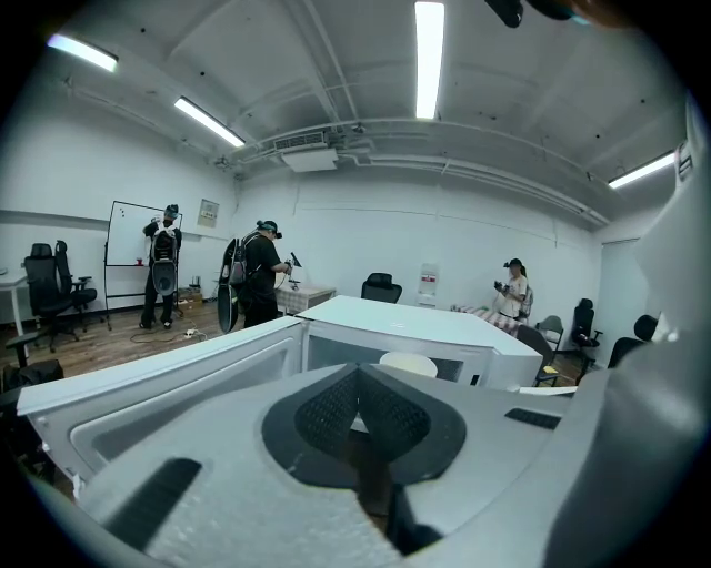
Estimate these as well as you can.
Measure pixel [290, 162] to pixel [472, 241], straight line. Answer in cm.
337.3
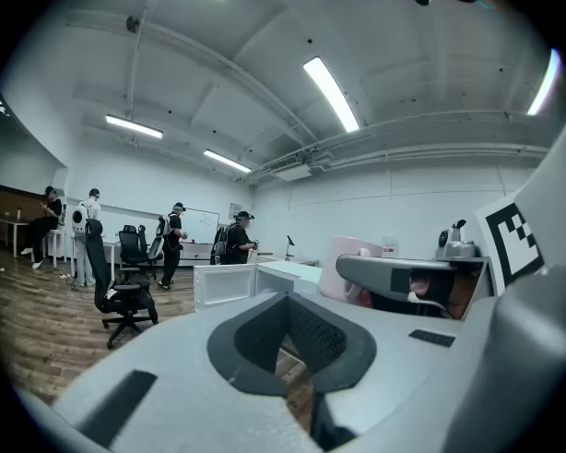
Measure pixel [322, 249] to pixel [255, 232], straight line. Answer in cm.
254.3
